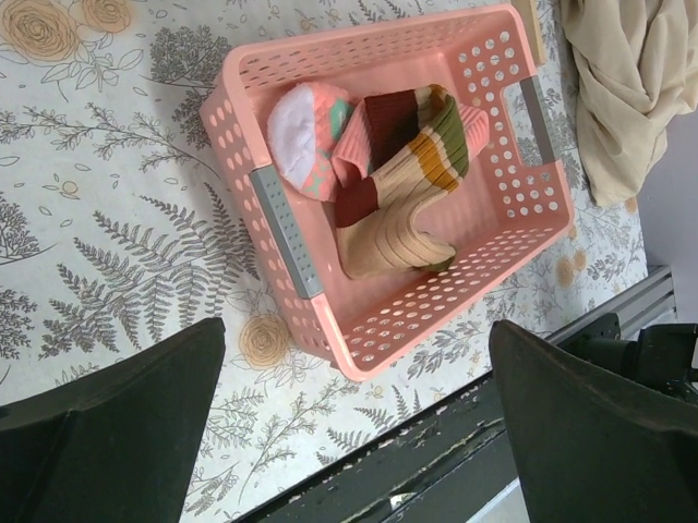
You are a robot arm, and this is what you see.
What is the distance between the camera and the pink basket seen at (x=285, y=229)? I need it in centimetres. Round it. From the lens, the pink basket seen at (x=285, y=229) is about 27 centimetres away.
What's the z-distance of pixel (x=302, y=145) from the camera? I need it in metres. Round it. Pixel (x=302, y=145) sits 0.34 metres from the camera.
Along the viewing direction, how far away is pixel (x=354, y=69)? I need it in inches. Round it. The distance from the camera to pixel (x=354, y=69) is 15 inches.
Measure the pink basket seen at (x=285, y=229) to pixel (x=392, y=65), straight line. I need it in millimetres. The Euclidean distance from the pink basket seen at (x=285, y=229) to pixel (x=392, y=65) measures 237 millimetres.
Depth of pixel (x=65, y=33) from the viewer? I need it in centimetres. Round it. In camera coordinates, pixel (x=65, y=33) has a depth of 28 centimetres.
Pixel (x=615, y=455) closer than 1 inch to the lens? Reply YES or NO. NO
